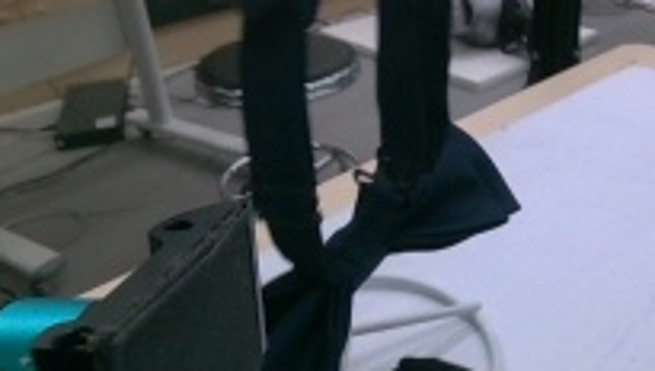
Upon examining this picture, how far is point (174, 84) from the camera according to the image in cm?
257.5

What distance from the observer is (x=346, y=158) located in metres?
1.655

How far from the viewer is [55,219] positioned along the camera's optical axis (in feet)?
5.983

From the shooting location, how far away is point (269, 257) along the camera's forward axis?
426mm

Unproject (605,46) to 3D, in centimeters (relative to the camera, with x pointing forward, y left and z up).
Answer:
(247.6, -104.0, 52.6)

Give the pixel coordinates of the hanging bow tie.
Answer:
(410, 97)

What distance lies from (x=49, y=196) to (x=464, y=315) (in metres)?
1.758

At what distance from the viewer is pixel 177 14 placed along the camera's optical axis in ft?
8.935

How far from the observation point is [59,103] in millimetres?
2494

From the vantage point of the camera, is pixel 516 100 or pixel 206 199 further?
pixel 206 199

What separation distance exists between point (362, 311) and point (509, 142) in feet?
0.709

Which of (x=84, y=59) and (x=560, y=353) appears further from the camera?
(x=84, y=59)

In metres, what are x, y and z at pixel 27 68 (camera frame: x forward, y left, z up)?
(1.839, 0.701, 0.278)

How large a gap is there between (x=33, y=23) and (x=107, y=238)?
21.44 inches

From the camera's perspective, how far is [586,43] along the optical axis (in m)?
2.552

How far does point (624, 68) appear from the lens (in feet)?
2.059

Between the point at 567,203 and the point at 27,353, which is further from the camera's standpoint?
the point at 567,203

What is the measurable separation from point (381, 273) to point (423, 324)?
5.0 centimetres
